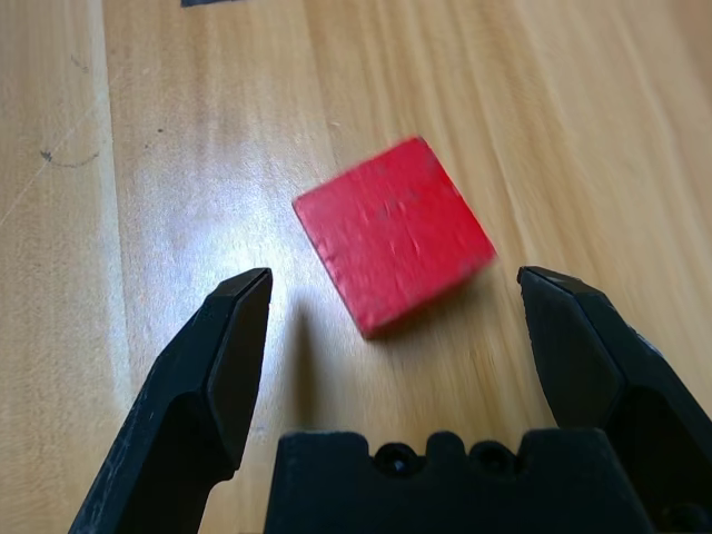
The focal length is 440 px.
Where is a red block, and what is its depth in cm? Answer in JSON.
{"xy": [396, 238], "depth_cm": 10.8}
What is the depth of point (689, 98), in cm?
16.0
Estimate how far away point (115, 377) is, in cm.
14.3
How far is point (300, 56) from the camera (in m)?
0.170
